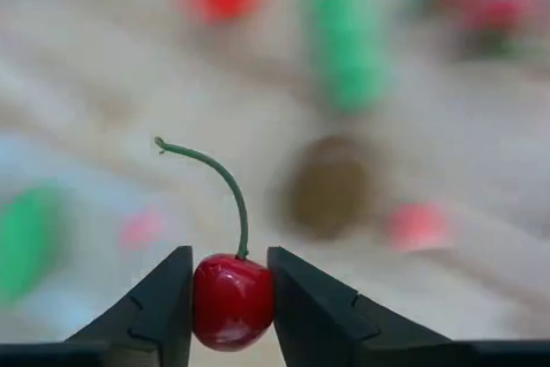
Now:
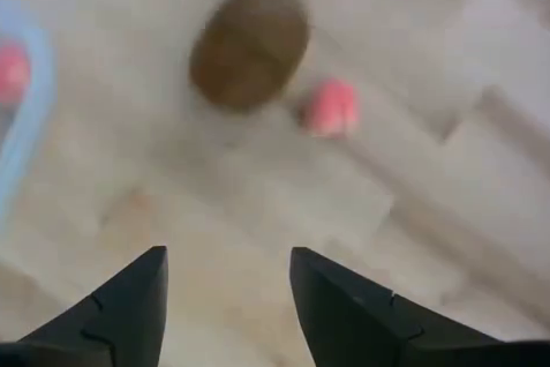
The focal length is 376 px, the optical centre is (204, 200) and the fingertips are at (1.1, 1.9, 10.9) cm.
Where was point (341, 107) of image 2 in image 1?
[424, 223]
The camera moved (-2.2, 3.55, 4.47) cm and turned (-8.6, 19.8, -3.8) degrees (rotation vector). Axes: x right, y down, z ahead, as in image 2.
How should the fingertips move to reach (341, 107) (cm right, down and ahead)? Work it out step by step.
Same point in image 1: (424, 223)
Lens distortion: small
Corrected for the turn = (424, 223) rotated by (8.6, -19.8, 3.8) degrees = (274, 175)
Disparity in y = 175 - 107 = 68 px
Pixels from centre = 175 - 200 = -25 px
Depth = (focal length · move down - pixels from centre · move ahead) / disparity = (376 · 3.55 - (-25) · 4.47) / 68 = (1334.8 - (-111.75)) / 68 = 1446.55 / 68 = 21.3 cm
Right of the camera = (x - centre x) · depth / focal length = (341 - 204) · 21.3 / 376 = 7.8 cm
Down from the camera = (y - centre y) · depth / focal length = (107 - 200) · 21.3 / 376 = -5.3 cm
From the fingertips = (right, down, depth) - fingertips = (7.8, -5.3, 21.3) - (1.1, 1.9, 10.9) = (6.7, -7.2, 10.4) cm
Between the fingers? no
